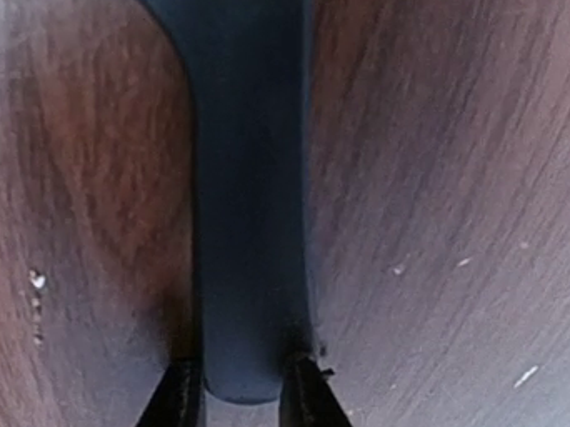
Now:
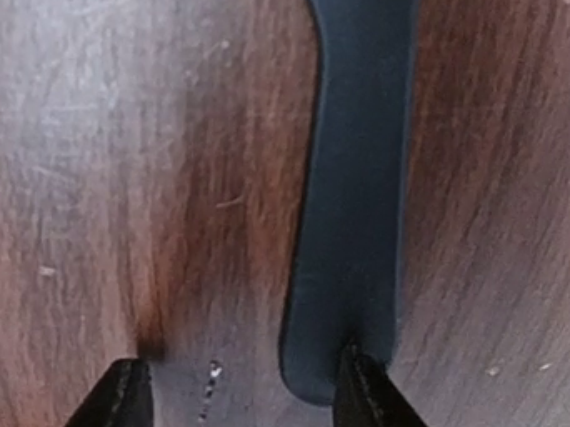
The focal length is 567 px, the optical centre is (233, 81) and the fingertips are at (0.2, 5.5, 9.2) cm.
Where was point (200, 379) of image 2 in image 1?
[23, 292]
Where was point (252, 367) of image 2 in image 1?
[82, 273]
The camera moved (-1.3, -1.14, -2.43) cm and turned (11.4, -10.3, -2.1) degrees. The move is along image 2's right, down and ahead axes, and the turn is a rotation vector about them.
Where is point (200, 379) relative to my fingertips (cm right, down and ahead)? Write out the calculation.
In image 1: (23, 292)
Lens distortion: too large to triangulate
Depth ≈ 9.8 cm
Right of the camera ≈ -0.6 cm
Down from the camera ≈ 5.7 cm
Offset = (right, down, depth) - fingertips = (-0.6, 5.7, 9.8) - (0.2, 5.5, 9.2) = (-0.8, 0.2, 0.6) cm
If I closed now, would that point be between the fingertips? yes
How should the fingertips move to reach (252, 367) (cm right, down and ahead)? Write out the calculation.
In image 1: (82, 273)
Lens distortion: too large to triangulate
Depth ≈ 9.6 cm
Right of the camera ≈ 0.4 cm
Down from the camera ≈ 5.3 cm
Offset = (right, down, depth) - fingertips = (0.4, 5.3, 9.6) - (0.2, 5.5, 9.2) = (0.2, -0.2, 0.4) cm
If I closed now, would that point be between the fingertips? yes
